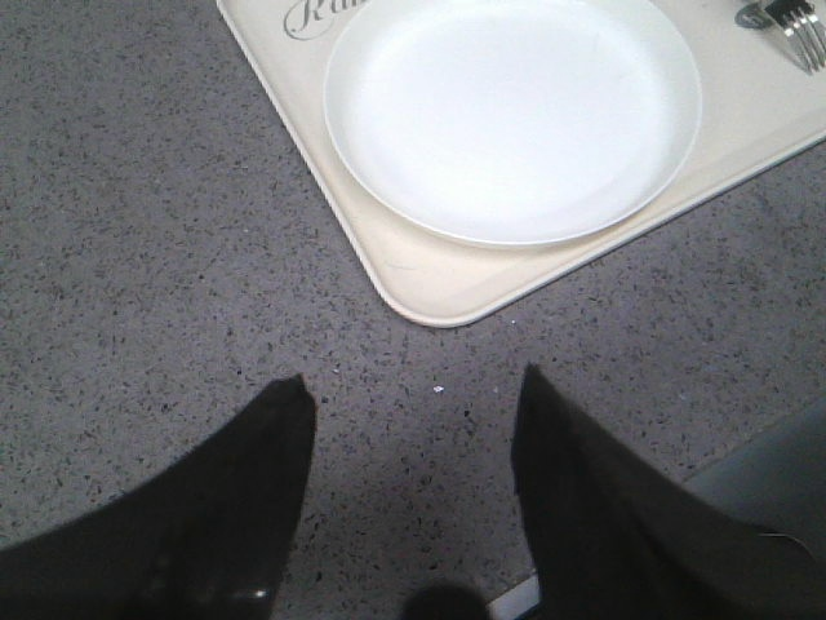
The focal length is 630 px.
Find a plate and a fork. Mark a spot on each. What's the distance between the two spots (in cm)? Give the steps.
Plate: pixel (518, 123), depth ≈ 32.6 cm
Fork: pixel (804, 31), depth ≈ 33.4 cm
Gap in the image plane ≈ 15.9 cm
Depth gap = 33.4 - 32.6 = 0.8 cm
Total distance = sqrt(gap in the image plane^2 + depth gap^2) = sqrt(15.9^2 + 0.8^2) = 15.9 cm
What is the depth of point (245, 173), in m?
0.33
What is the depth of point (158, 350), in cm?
28.4
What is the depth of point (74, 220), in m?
0.32
